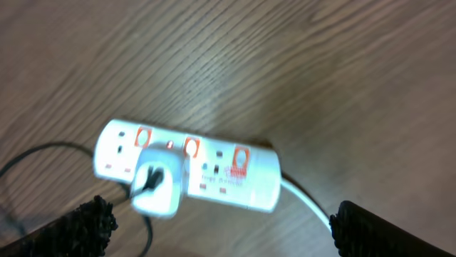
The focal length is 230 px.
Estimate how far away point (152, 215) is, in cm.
29.1
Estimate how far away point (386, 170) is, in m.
0.265
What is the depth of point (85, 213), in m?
0.079
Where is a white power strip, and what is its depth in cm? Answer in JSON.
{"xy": [222, 171], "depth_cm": 25.1}
